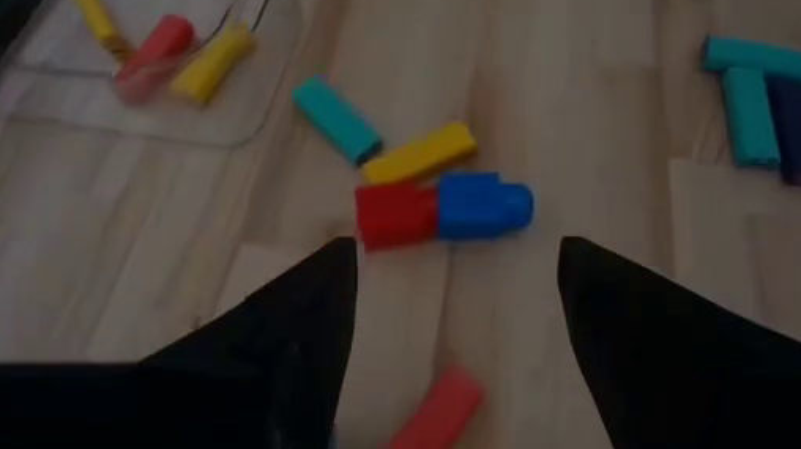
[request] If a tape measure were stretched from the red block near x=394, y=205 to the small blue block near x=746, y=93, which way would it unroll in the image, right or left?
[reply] Right.
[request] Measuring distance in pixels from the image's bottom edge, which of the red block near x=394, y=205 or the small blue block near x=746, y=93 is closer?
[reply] The red block.
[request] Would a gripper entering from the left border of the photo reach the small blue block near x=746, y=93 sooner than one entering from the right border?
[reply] No.
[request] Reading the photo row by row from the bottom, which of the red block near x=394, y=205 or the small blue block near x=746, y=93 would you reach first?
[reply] The red block.
